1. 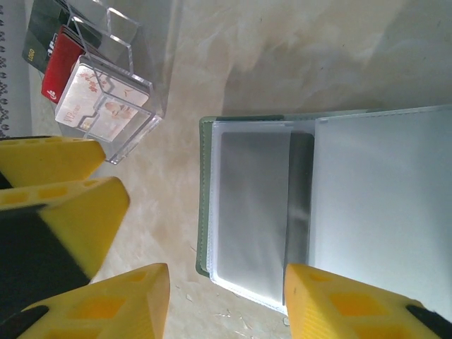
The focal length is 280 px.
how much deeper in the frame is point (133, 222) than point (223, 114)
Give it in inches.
3.8
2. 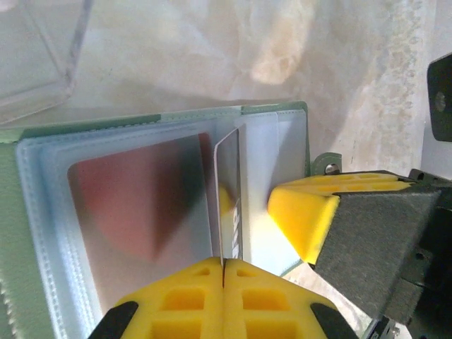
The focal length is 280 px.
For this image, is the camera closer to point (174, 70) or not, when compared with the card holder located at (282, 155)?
yes
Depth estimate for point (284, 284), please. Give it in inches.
2.9
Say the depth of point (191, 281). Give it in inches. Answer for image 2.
2.9
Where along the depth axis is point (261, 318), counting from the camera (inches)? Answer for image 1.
6.3
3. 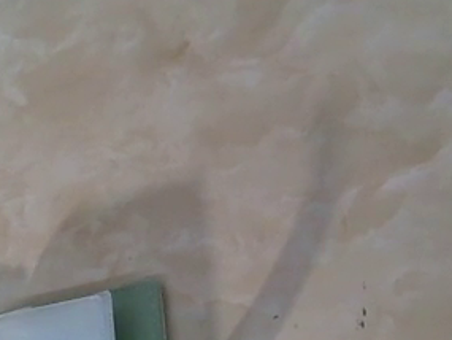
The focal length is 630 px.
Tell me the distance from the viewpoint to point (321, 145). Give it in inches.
9.7
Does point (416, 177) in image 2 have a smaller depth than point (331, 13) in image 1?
no
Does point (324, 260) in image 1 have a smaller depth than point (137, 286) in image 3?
yes
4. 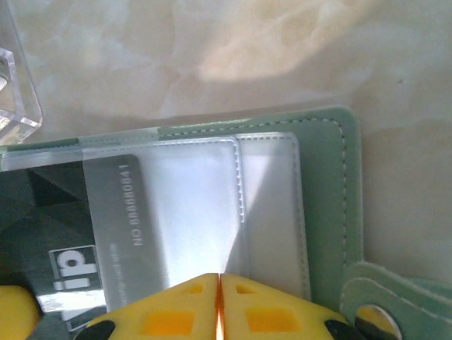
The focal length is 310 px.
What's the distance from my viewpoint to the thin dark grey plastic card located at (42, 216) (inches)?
3.9
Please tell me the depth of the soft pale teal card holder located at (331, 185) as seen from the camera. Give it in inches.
3.0
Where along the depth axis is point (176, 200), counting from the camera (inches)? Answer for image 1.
8.6
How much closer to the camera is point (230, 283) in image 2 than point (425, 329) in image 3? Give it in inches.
5.3
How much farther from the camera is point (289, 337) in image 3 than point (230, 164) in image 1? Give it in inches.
2.6
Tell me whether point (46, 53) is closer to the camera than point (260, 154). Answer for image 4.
no
